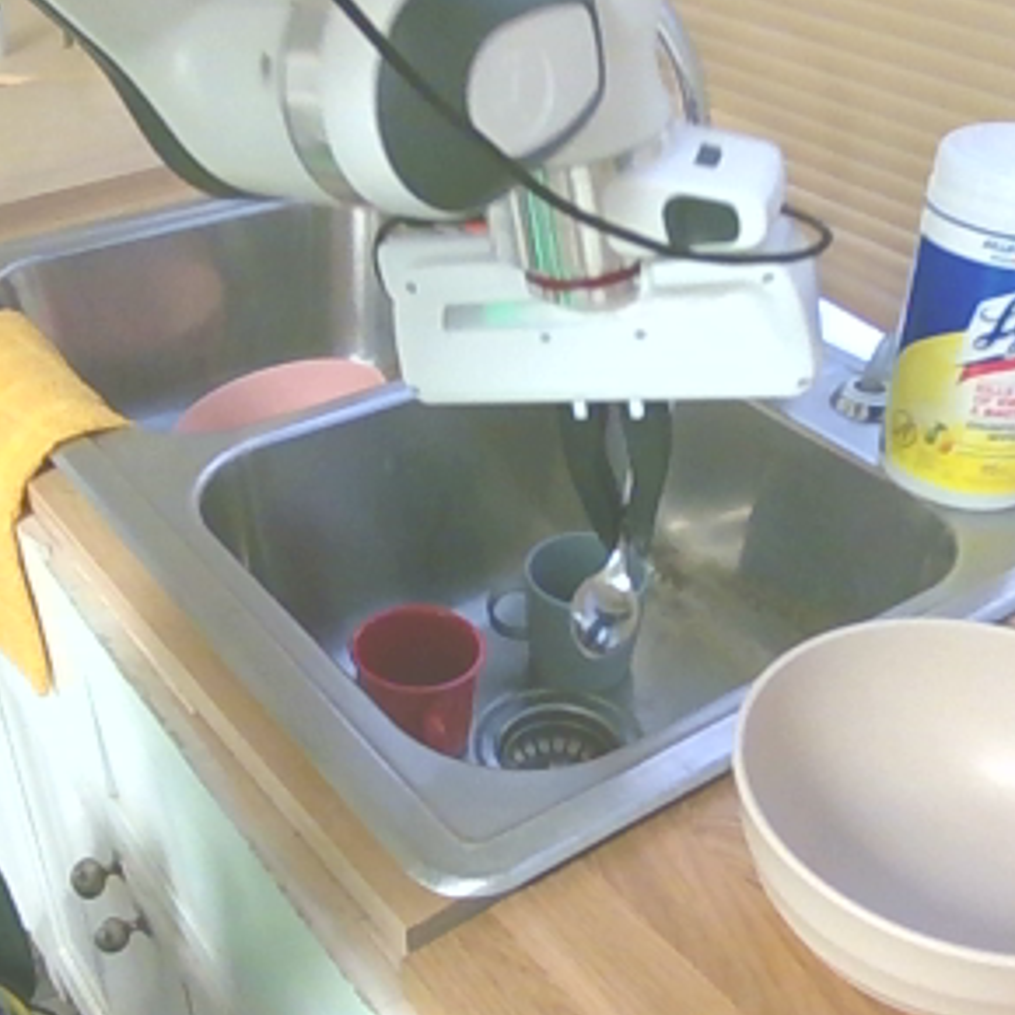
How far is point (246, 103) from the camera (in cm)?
50.4
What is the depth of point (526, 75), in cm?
47.9
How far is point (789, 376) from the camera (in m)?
0.614
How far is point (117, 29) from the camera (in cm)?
50.0
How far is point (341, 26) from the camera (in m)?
0.469
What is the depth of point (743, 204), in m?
0.557
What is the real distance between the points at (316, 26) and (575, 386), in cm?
22.5
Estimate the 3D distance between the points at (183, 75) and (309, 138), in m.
0.064
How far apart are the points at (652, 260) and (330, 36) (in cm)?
17.8
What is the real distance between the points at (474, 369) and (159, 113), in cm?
19.2
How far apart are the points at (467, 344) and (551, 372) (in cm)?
4.2
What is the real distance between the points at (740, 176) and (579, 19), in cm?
11.2
